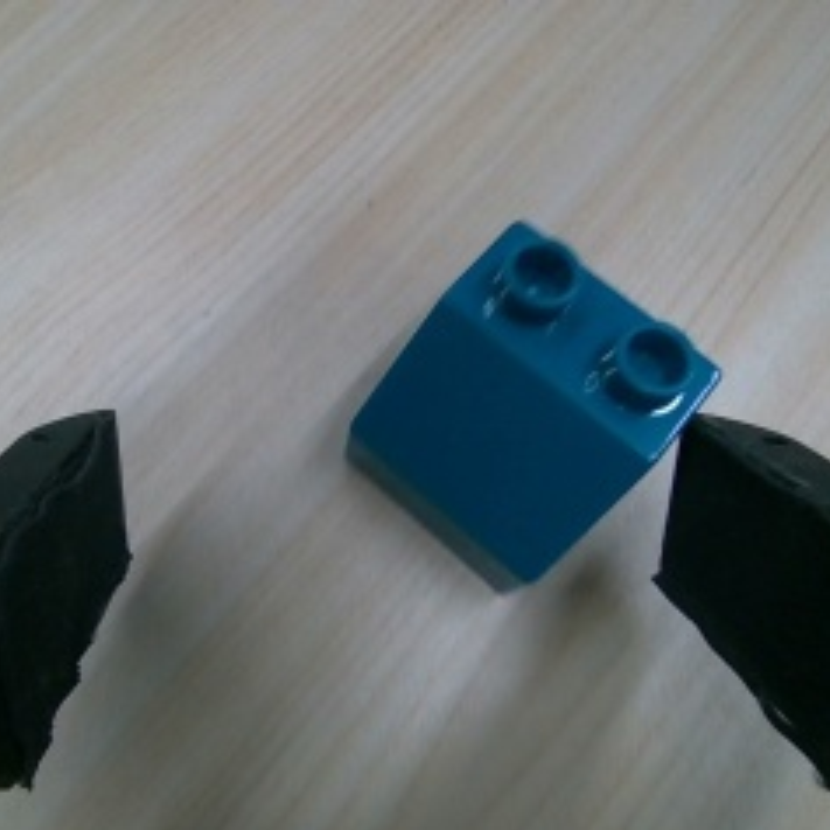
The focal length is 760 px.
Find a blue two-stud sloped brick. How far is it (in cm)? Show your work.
Position in the image: (544, 390)
Edges: (421, 521), (623, 297)
Size in pixels = sqrt((623 - 421)^2 + (521 - 297)^2) = 302 px
Physical size ≈ 4.0 cm
Distance = focal length * physical size / size in pixels = 760 * 4.0 / 302 = 10.1 cm
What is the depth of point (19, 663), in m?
0.067
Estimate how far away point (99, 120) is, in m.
0.136
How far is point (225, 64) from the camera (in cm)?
14.1
